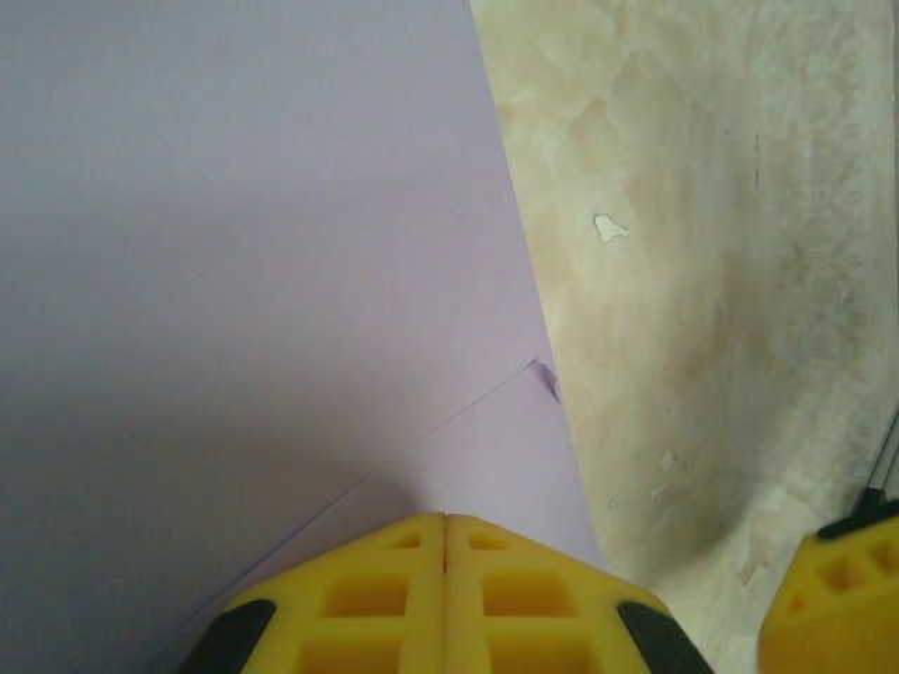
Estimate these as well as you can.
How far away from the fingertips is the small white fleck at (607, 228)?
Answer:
about 8.6 cm
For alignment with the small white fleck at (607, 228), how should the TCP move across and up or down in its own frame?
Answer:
4.0 cm to the right, 3.7 cm up
